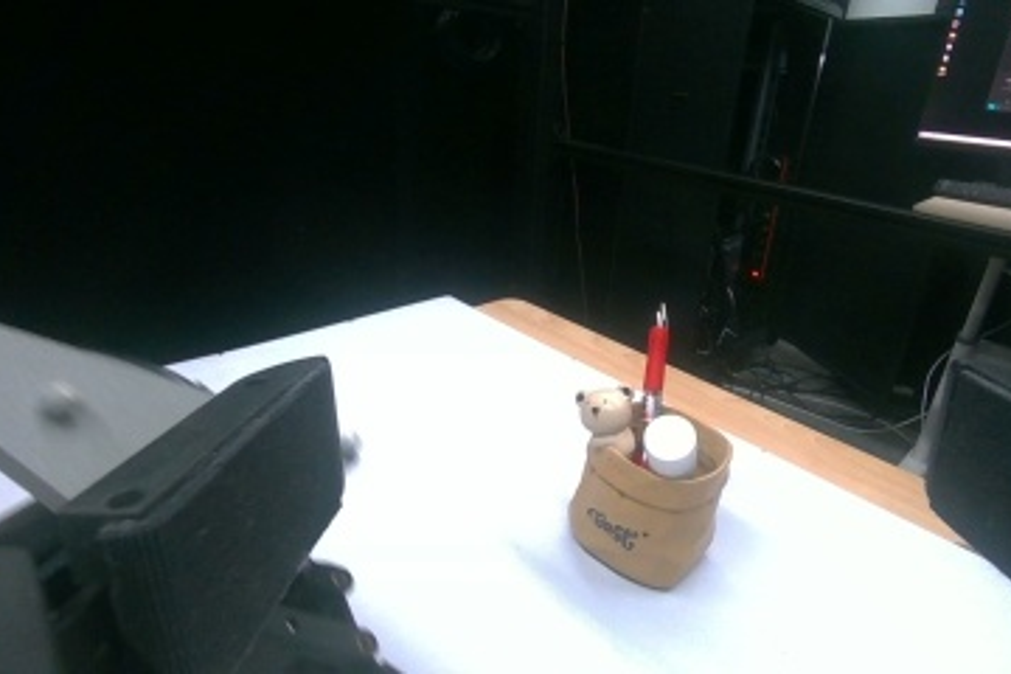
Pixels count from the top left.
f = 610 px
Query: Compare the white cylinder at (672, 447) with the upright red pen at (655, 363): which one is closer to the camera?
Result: the white cylinder
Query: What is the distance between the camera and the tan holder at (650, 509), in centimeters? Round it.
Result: 31 centimeters
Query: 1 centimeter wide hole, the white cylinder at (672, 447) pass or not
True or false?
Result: false
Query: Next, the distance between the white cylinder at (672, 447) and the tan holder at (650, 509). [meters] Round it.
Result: 0.04 meters
